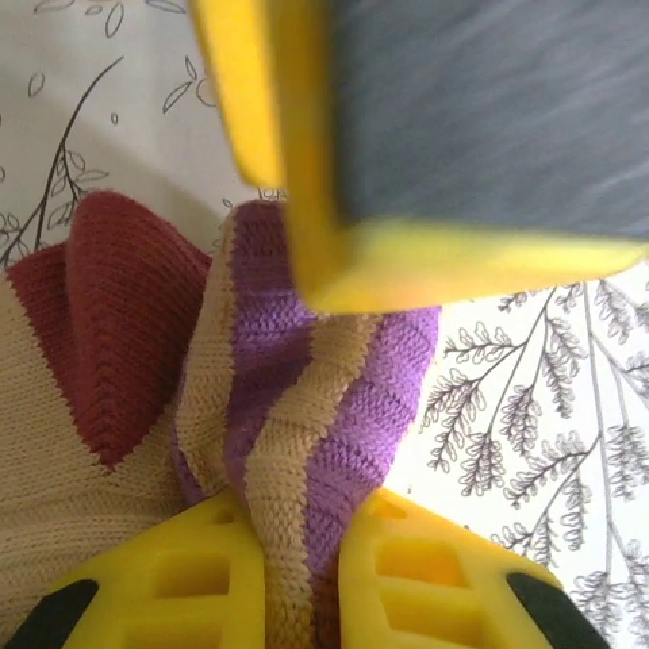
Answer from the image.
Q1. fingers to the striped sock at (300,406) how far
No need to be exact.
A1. About 3 cm from the striped sock at (300,406).

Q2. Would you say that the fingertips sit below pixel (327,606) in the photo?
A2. No.

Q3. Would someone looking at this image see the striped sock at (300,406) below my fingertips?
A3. No.

